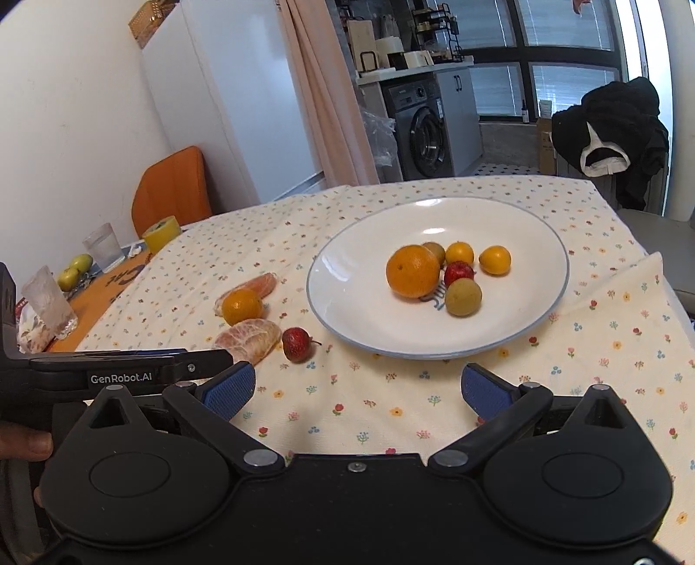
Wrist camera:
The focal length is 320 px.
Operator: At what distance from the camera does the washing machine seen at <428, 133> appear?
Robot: 172.3 cm
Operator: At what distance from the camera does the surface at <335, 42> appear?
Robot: 100.2 cm
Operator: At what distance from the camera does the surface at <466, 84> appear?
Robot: 202.2 cm
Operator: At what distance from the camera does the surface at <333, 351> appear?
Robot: 23.6 cm
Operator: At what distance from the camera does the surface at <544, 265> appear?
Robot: 21.8 cm
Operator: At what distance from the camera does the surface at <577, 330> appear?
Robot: 18.9 cm
